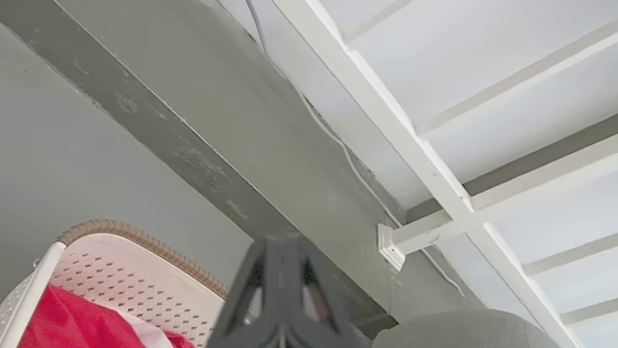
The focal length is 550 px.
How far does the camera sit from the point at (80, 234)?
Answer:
Looks like 409 mm.
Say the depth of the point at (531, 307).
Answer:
Somewhere near 1102 mm.
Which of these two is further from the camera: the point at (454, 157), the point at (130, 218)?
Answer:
The point at (454, 157) is further away.
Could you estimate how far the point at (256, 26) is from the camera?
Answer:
The camera is 1006 mm from the point at (256, 26).
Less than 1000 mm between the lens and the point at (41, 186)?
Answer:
yep
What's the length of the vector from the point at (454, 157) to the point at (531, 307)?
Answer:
Somewhere around 345 mm.
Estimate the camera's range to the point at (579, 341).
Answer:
The point at (579, 341) sits about 1219 mm away.
